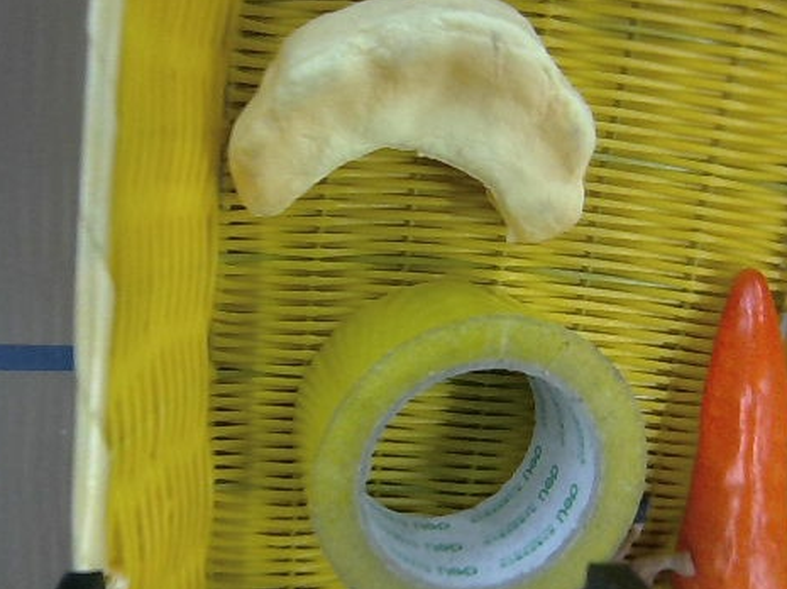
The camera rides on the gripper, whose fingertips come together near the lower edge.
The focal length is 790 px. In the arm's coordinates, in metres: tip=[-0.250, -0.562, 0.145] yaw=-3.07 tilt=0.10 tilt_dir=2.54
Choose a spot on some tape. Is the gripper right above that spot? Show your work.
Tape: pixel (484, 567)
Where the gripper would land: (286, 391)
Offset right in the image ≈ 0.065 m
Offset up in the image ≈ -0.056 m
Image right, in the arm's axes = (cos(yaw), sin(yaw)) = (cos(-3.07), sin(-3.07)) = (-0.997, -0.072)
Image up, in the arm's axes = (-sin(yaw), cos(yaw)) = (0.072, -0.997)
Move = offset right * image right + offset up * image up = 0.065 * (-0.997, -0.072) + (-0.056) * (0.072, -0.997) = (-0.069, 0.051) m
Target = tip + move = (-0.250, -0.562) + (-0.069, 0.051) = (-0.319, -0.511) m
Length of the move = sqrt((-0.069)^2 + 0.051^2) = 0.086 m
Lined up (within 0.02 m)? 0.086 >= 0.02, so no
